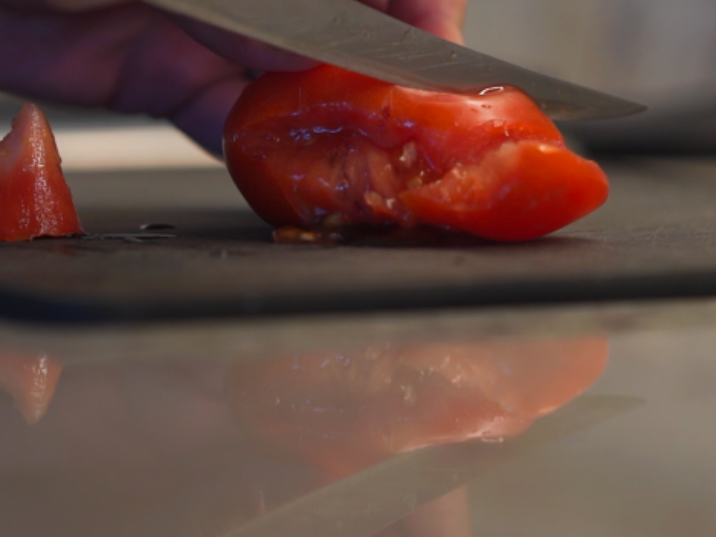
**Question:** What's the biggest dimension of the tomato flesh @ (405,157), in cm? Leave out the unit.
**Answer:** 8.3

**Question:** What's the depth of the tomato flesh @ (405,157) in this frame, in cm? Leave out the unit.
**Answer:** 32.9

